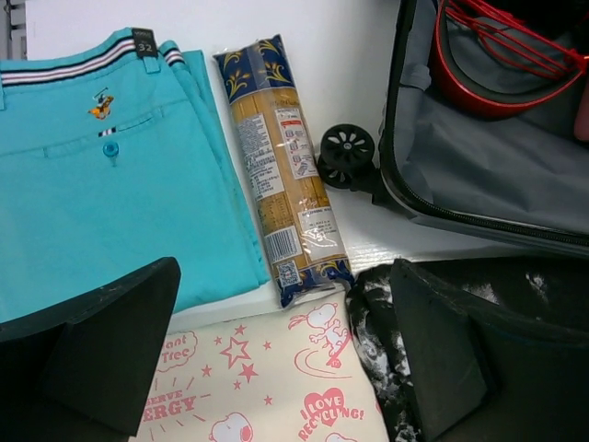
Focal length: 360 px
**Range to the luggage at x=497, y=176? Answer in a sentence.**
In this image, the depth of the luggage at x=497, y=176 is roughly 35.4 centimeters.

**I need to know which is nearer the camera, the pasta packet at x=281, y=176 or the cream Snoopy bag at x=268, y=388. Answer in a sentence.**
From the camera's viewpoint, the closer of the pasta packet at x=281, y=176 and the cream Snoopy bag at x=268, y=388 is the cream Snoopy bag.

**How far away does the spot at pixel x=494, y=269 sit from the point where this was shot? Answer in a sentence.**
In this image, the depth of the spot at pixel x=494, y=269 is roughly 33.2 centimeters.

**Give the depth of the spot at pixel x=50, y=159 relative to the camera. Answer in a sentence.**
The camera sees the spot at pixel x=50, y=159 at a depth of 36.0 centimeters.

**What depth does the camera see the spot at pixel x=18, y=63 at? Answer in a sentence.**
The distance between the lens and the spot at pixel x=18, y=63 is 37.0 centimeters.

**Okay, the spot at pixel x=358, y=326 versus the spot at pixel x=411, y=303: which one's closer to the camera? Answer in a sentence.**
Weighing the spot at pixel x=358, y=326 against the spot at pixel x=411, y=303 for camera distance, the nearer is the spot at pixel x=411, y=303.

**Compute the depth of the spot at pixel x=139, y=29 in camera coordinates. Answer in a sentence.**
Along the camera's viewing axis, the spot at pixel x=139, y=29 is 36.7 centimeters out.

